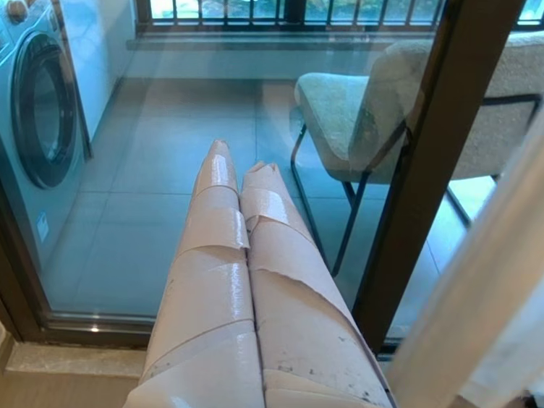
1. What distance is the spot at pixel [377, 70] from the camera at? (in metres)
Close to 0.823 meters.
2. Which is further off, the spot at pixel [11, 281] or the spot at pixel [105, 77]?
The farther one is the spot at pixel [11, 281].
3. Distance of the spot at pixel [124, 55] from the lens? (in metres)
Maybe 0.780 meters.
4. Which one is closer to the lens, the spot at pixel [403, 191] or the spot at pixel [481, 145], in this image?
Should be the spot at pixel [403, 191].
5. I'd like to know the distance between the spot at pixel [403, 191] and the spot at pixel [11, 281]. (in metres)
I get 0.980 meters.
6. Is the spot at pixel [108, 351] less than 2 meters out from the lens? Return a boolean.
true
